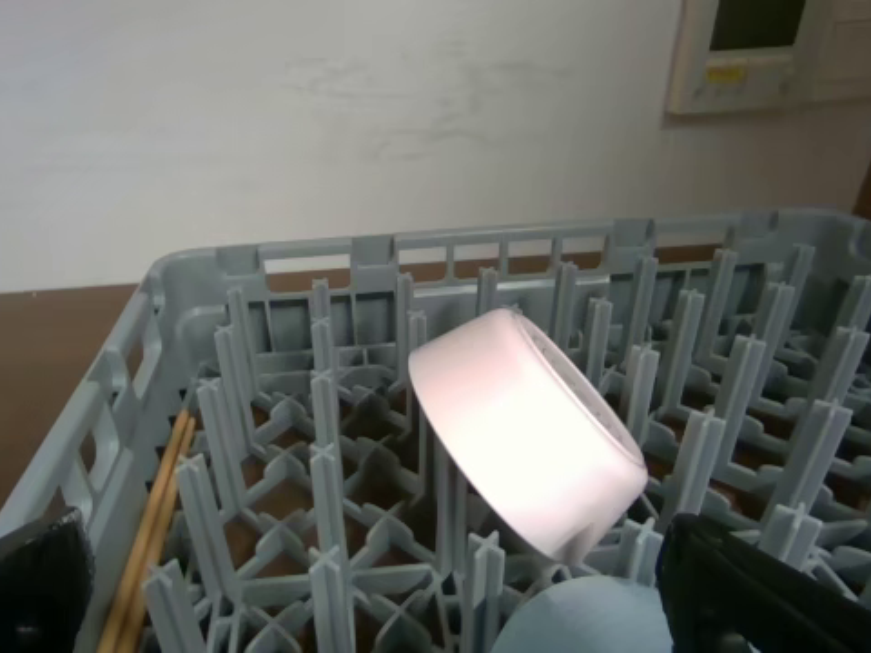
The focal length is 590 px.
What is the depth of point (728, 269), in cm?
42.9
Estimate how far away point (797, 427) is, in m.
0.342
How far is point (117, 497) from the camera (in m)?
0.273
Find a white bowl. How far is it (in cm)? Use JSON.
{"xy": [530, 432], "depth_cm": 22.1}
